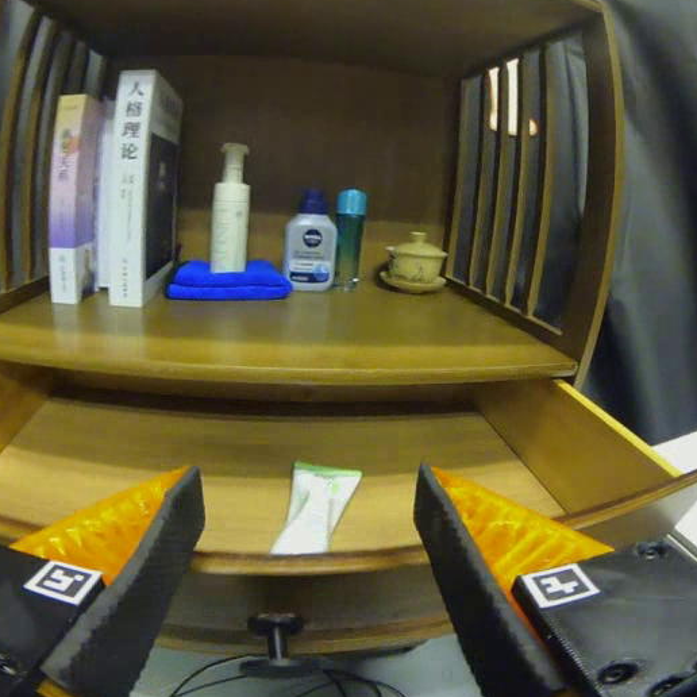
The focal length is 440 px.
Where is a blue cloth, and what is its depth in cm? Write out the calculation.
Position in the image: (254, 284)
Endpoints: (172, 279), (287, 279)
Span in the image = 287 - 172 = 115 px
Real span ≈ 12.8 cm
Depth = focal length · real span / span in the image = 440 · 12.8 / 115 = 49.0 cm
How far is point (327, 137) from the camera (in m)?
0.615
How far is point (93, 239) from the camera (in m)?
0.433
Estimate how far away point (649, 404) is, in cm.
82.8
